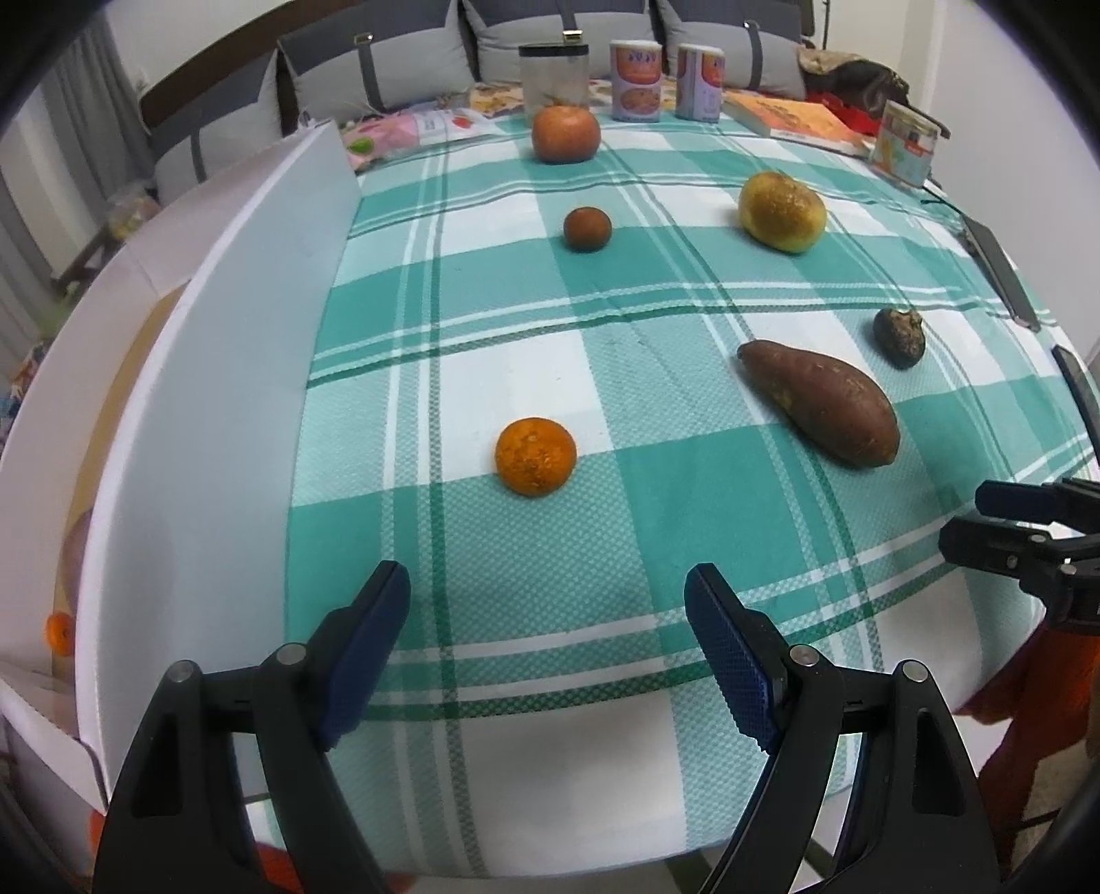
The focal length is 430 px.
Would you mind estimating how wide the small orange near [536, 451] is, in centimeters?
3.2 cm
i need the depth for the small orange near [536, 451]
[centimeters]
16.1 cm
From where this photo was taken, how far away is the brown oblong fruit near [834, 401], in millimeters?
151 mm
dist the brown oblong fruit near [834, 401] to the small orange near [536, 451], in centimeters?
13.0 cm
